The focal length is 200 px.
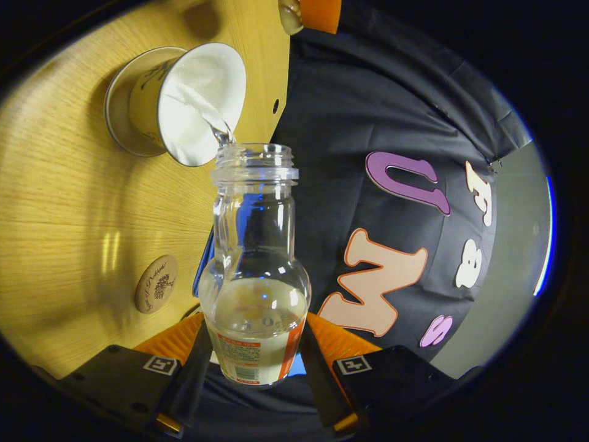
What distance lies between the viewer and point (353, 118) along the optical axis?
0.579m

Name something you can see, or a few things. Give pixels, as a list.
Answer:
- water bottle (255, 271)
- open teacup (184, 101)
- coaster (156, 284)

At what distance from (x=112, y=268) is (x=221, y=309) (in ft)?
0.471

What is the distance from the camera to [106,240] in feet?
0.352

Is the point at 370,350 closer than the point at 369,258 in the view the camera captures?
Yes

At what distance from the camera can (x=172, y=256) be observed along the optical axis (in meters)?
0.241

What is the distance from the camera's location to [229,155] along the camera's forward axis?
0.245 ft

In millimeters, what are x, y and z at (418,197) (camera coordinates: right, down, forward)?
(456, -97, 600)

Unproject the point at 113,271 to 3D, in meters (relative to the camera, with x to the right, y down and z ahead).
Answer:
(-0.170, 0.055, 0.120)

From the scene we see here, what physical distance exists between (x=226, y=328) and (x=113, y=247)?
0.467 feet

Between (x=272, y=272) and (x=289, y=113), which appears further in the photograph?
(x=289, y=113)

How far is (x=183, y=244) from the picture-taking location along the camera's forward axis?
271 mm

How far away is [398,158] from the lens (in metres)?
0.599

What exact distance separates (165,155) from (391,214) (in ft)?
2.083

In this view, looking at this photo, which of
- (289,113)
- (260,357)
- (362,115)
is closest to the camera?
(260,357)

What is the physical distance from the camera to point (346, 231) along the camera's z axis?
581 mm

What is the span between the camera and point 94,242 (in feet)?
0.303

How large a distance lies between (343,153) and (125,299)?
0.703m
